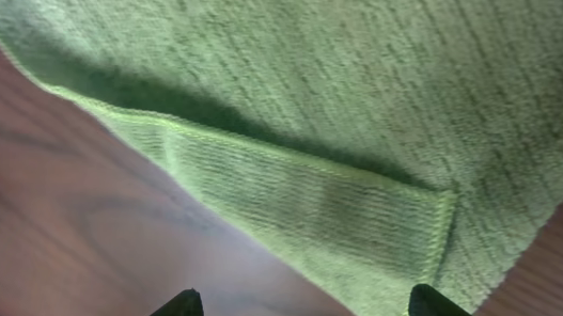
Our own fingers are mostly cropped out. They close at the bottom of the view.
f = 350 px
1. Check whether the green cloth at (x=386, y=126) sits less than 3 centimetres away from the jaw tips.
no
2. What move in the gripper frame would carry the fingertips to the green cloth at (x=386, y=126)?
right: 2.9 centimetres, up: 4.1 centimetres and forward: 4.4 centimetres
